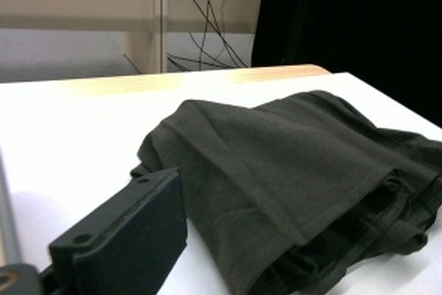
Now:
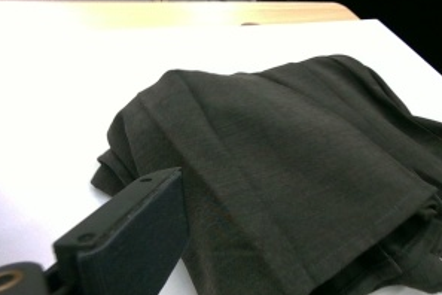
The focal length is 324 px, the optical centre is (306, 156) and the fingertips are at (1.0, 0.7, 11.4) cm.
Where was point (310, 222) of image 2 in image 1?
[299, 197]
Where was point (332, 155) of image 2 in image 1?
[311, 148]
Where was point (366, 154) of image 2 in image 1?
[338, 146]
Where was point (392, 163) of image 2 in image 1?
[359, 152]
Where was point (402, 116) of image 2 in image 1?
[369, 129]
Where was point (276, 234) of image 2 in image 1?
[273, 204]
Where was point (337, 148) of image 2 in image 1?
[314, 143]
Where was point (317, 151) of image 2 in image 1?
[299, 146]
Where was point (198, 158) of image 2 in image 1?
[210, 152]
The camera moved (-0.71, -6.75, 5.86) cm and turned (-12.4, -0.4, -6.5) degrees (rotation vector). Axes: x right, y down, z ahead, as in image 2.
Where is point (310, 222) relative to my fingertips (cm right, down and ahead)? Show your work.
Match in image 1: (299, 197)
Lens distortion: small
With the camera's turn undone = (299, 197) rotated by (12.4, 0.4, 6.5) degrees = (301, 126)
Disparity in y = 126 − 222 = -96 px
Pixels from centre = 126 − 156 = -30 px
Depth = (focal length × move down − pixels from centre × move ahead) ÷ disparity = (324 × (-6.75) − (-30) × 5.86) ÷ (-96) = (-2187 − (-175.8)) ÷ (-96) = -2011.2 ÷ (-96) = 20.9 cm
Right of the camera = (x − centre x) × depth ÷ focal length = (310 − 306) × 20.9 ÷ 324 = 0.3 cm
Down from the camera = (y − centre y) × depth ÷ focal length = (222 − 156) × 20.9 ÷ 324 = 4.3 cm
Offset = (right, down, depth) − fingertips = (0.3, 4.3, 20.9) − (1.0, 0.7, 11.4) = (-0.7, 3.6, 9.5) cm
Between the fingers? no
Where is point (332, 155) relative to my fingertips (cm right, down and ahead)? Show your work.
Match in image 1: (311, 148)
Lens distortion: small
With the camera's turn undone = (311, 148) rotated by (12.4, 0.4, 6.5) degrees = (318, 77)
Disparity in y = 77 − 155 = -78 px
Pixels from centre = 77 − 156 = -79 px
Depth = (focal length × move down − pixels from centre × move ahead) ÷ disparity = (324 × (-6.75) − (-79) × 5.86) ÷ (-78) = (-2187 − (-462.94)) ÷ (-78) = -1724.06 ÷ (-78) = 22.1 cm
Right of the camera = (x − centre x) × depth ÷ focal length = (332 − 306) × 22.1 ÷ 324 = 1.8 cm
Down from the camera = (y − centre y) × depth ÷ focal length = (155 − 156) × 22.1 ÷ 324 = -0.1 cm
Offset = (right, down, depth) − fingertips = (1.8, -0.1, 22.1) − (1.0, 0.7, 11.4) = (0.8, -0.8, 10.7) cm
Between the fingers? no
